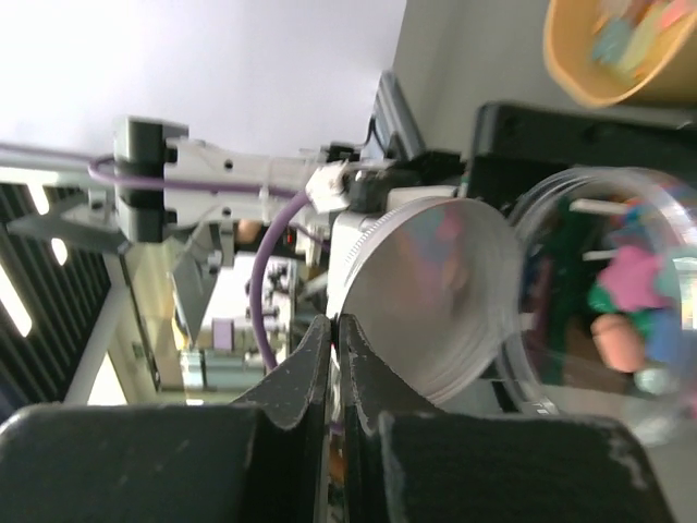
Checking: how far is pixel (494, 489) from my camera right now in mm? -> Around 30 mm.
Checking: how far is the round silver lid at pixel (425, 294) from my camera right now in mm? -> Around 158 mm.
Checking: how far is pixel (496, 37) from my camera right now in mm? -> Around 384 mm.
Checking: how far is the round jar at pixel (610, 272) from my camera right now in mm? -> Around 165 mm.
